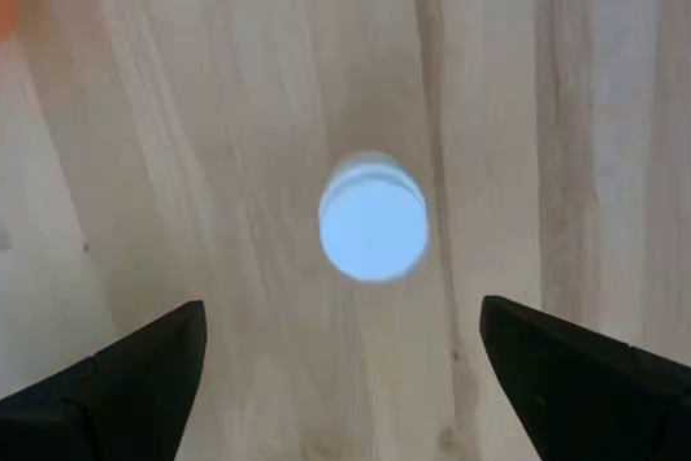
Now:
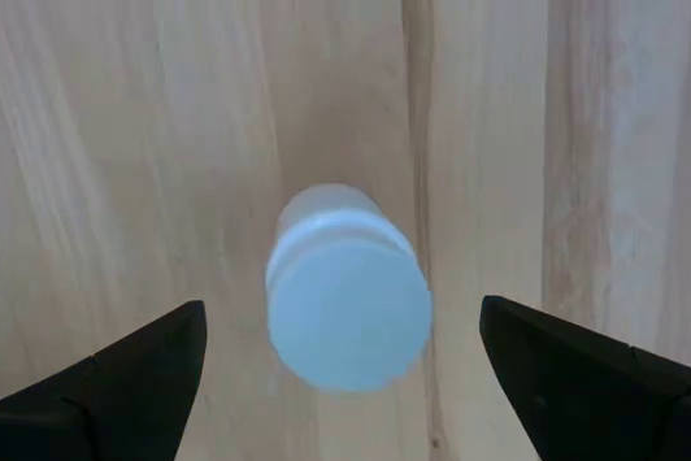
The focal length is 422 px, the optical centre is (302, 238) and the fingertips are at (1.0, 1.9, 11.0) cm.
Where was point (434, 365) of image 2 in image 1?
[453, 296]
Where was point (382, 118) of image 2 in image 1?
[405, 101]
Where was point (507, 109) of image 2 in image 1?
[504, 94]
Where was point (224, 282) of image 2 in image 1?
[288, 233]
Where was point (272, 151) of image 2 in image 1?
[321, 130]
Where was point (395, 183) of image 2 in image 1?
[417, 153]
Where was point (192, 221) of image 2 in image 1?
[264, 188]
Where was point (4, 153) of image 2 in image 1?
[131, 141]
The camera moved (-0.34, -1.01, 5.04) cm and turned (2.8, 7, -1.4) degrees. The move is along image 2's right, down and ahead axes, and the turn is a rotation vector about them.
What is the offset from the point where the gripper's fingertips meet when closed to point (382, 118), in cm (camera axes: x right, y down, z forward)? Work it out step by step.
Same point in image 1: (405, 101)
Lens distortion: small
Without the rotation = (405, 101) rotated by (-2.8, -7, 1.4) degrees = (354, 128)
Shift in x = 354 − 382 = -28 px
Pixels from centre = 354 − 302 = 52 px
Depth = (focal length × move right − pixels from centre × move ahead) ÷ shift = (422 × (-0.34) − 52 × 5.04) ÷ (-28) = (-143.48 − 262.08) ÷ (-28) = -405.56 ÷ (-28) = 14.5 cm
Right of the camera = (x − centre x) × depth ÷ focal length = (382 − 302) × 14.5 ÷ 422 = 2.7 cm
Down from the camera = (y − centre y) × depth ÷ focal length = (118 − 238) × 14.5 ÷ 422 = -4.1 cm
From the fingertips = (right, down, depth) − fingertips = (2.7, -4.1, 14.5) − (1.0, 1.9, 11.0) = (1.7, -6.0, 3.5) cm
Between the fingers? no
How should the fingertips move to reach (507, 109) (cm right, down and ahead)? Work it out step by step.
Same point in image 1: (504, 94)
Lens distortion: small
Without the rotation = (504, 94) rotated by (-2.8, -7, 1.4) degrees = (444, 127)
Shift in x = 444 − 507 = -63 px
Pixels from centre = 444 − 302 = 142 px
Depth = (focal length × move right − pixels from centre × move ahead) ÷ shift = (422 × (-0.34) − 142 × 5.04) ÷ (-63) = (-143.48 − 715.68) ÷ (-63) = -859.16 ÷ (-63) = 13.6 cm
Right of the camera = (x − centre x) × depth ÷ focal length = (507 − 302) × 13.6 ÷ 422 = 6.6 cm
Down from the camera = (y − centre y) × depth ÷ focal length = (109 − 238) × 13.6 ÷ 422 = -4.2 cm
From the fingertips = (right, down, depth) − fingertips = (6.6, -4.2, 13.6) − (1.0, 1.9, 11.0) = (5.6, -6.1, 2.6) cm
Between the fingers? no
